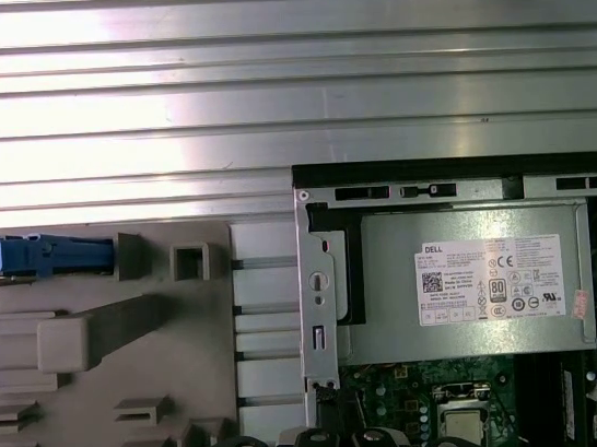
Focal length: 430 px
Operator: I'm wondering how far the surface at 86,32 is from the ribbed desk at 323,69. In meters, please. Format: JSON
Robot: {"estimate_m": 0.212}
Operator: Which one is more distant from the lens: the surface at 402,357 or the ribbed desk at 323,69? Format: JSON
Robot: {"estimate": "ribbed desk at 323,69"}
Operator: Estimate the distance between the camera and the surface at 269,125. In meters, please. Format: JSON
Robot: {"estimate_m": 0.386}
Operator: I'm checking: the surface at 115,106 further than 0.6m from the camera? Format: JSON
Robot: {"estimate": false}
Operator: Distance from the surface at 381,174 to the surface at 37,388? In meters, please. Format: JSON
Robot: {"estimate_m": 0.332}
